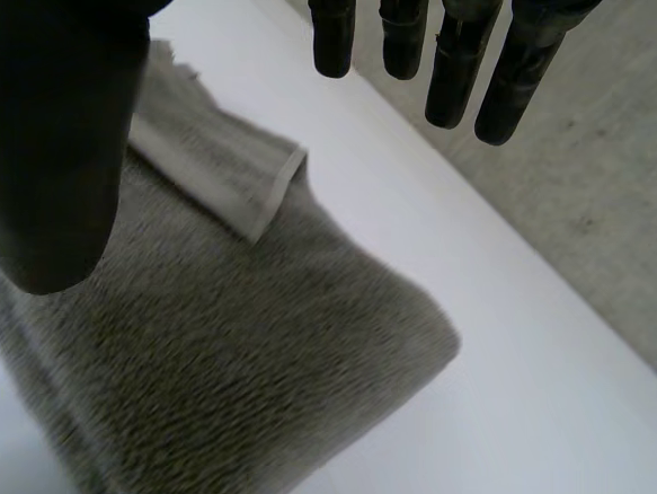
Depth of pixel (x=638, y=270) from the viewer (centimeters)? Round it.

about 58 centimetres

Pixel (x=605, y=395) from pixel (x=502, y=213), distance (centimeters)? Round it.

about 29 centimetres

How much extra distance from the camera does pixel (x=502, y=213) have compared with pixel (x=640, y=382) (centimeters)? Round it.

about 14 centimetres

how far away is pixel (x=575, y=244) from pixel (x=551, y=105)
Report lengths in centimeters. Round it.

about 19 centimetres

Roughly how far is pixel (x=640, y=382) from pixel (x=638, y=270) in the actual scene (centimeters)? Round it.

about 14 centimetres

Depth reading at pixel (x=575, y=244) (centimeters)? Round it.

about 62 centimetres

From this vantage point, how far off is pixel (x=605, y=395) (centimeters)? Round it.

about 46 centimetres

